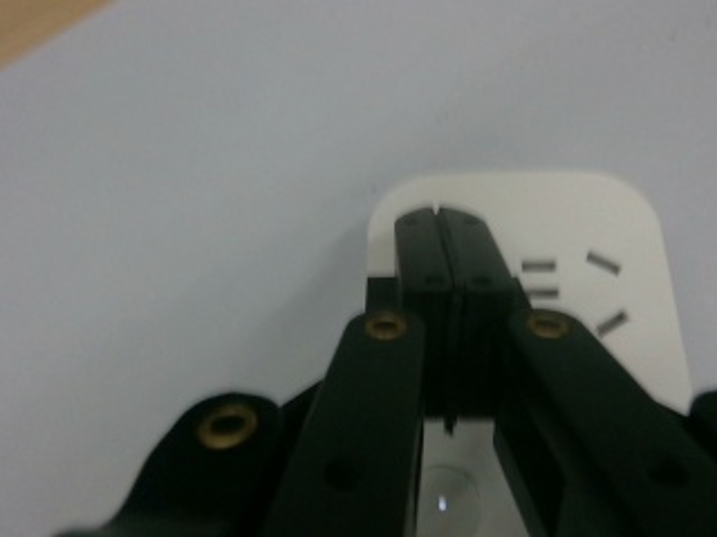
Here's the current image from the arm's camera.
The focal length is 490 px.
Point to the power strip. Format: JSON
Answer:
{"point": [621, 224]}
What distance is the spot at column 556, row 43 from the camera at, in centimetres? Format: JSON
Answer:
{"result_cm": 16.7}
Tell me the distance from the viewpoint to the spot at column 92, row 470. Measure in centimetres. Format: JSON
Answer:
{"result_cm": 13.6}
